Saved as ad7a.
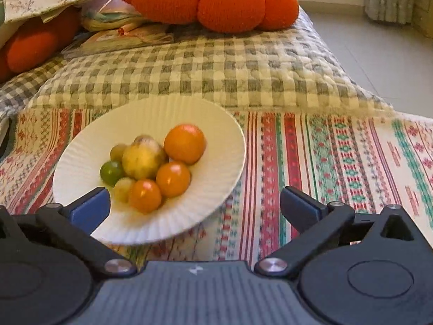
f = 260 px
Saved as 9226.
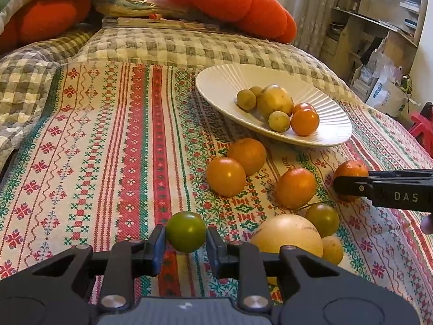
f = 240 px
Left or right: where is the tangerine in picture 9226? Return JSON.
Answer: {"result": "right"}
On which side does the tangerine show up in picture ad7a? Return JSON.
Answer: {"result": "left"}
